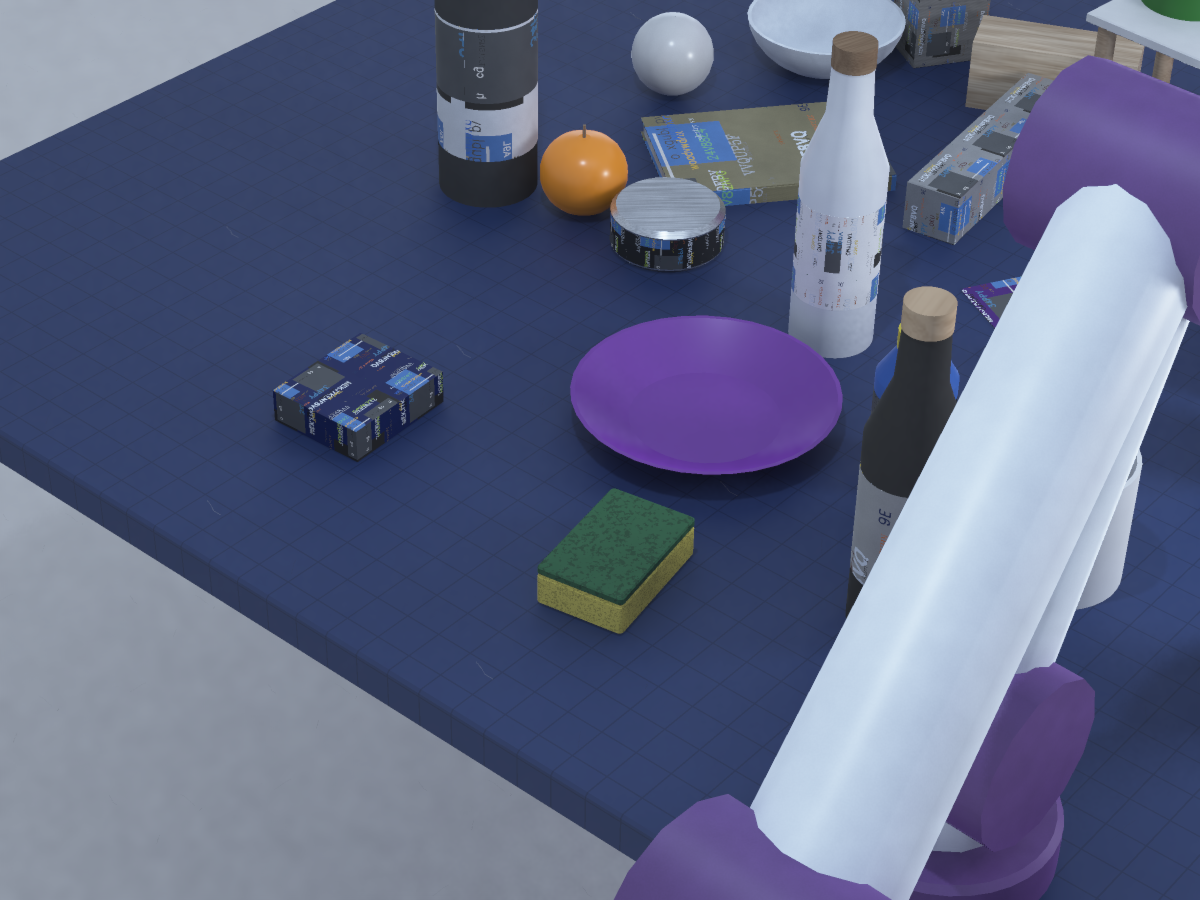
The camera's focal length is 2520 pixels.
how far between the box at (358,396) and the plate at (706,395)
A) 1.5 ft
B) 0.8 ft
B
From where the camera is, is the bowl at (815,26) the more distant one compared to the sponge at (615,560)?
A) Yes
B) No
A
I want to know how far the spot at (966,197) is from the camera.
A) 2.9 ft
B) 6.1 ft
B
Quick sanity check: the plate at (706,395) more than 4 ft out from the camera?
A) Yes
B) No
A
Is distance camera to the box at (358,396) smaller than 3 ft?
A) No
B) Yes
A
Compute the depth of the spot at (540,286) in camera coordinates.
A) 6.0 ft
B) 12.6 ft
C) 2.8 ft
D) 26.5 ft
A
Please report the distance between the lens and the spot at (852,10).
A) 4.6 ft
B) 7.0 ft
B
